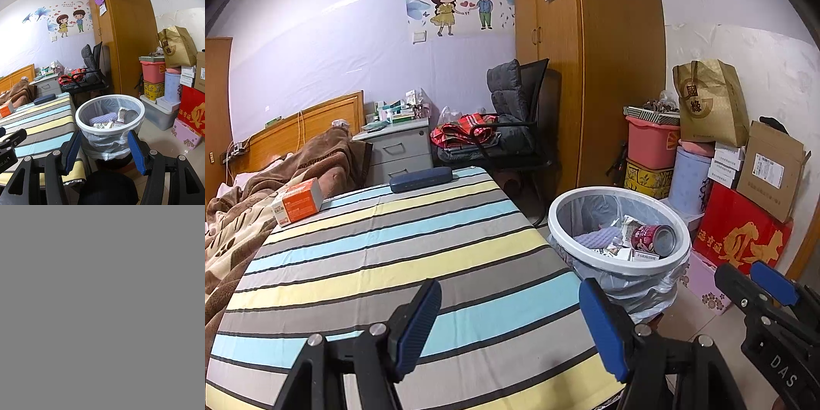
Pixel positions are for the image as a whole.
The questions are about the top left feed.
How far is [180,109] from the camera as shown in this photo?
67.5 cm

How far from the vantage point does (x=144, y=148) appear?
3.10 inches

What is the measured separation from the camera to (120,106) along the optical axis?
0.448 meters

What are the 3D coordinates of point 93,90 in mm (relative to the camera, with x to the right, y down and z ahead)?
(-87, -123, 1039)

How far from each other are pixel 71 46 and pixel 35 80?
787mm

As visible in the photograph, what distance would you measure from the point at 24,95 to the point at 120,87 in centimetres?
104.4

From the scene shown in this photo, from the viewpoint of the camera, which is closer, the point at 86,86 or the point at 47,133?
the point at 47,133

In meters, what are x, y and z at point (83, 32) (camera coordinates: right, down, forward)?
(-0.301, -1.132, 1.353)

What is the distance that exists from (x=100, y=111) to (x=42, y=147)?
0.290 metres

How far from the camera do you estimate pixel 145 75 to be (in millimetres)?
918

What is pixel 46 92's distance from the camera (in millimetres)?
1113

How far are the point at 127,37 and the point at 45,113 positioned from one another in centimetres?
90.4

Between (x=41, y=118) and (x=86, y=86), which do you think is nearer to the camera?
(x=41, y=118)

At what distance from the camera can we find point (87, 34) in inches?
54.47

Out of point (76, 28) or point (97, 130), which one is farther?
point (76, 28)

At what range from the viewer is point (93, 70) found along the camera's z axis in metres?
0.962

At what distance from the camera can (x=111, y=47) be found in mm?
905
